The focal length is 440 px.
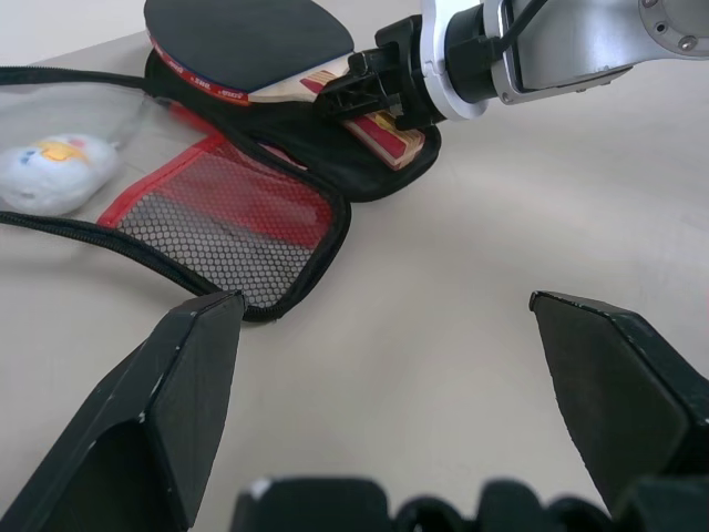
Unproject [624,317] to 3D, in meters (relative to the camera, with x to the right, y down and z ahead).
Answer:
(0.047, 0.009, 0.074)

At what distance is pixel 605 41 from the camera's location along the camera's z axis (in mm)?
196

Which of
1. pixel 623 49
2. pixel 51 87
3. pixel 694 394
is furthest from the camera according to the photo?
pixel 51 87

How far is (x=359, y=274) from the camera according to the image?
0.261m

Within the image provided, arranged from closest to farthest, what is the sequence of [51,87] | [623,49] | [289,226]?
[623,49] → [289,226] → [51,87]

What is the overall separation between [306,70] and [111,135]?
0.149 m

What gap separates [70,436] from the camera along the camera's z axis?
0.058 m

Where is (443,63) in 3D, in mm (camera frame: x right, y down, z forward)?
(49, -111, 236)

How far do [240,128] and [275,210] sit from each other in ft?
0.269

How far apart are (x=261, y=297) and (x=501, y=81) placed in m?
0.166

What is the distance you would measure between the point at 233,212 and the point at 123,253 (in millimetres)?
68

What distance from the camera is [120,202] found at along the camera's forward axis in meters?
0.244

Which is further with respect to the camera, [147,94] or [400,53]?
[147,94]

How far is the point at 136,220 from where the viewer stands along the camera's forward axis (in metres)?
0.237

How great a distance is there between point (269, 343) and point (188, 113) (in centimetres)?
20.7

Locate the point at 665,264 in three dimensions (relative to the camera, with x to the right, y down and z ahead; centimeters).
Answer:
(20.5, -0.2, 28.4)

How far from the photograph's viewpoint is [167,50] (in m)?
0.317

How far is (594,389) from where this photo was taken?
0.257 ft

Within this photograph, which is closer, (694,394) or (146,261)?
(694,394)

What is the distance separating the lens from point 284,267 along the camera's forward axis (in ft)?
0.783

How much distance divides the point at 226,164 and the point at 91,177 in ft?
0.270

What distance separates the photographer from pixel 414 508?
5.6cm
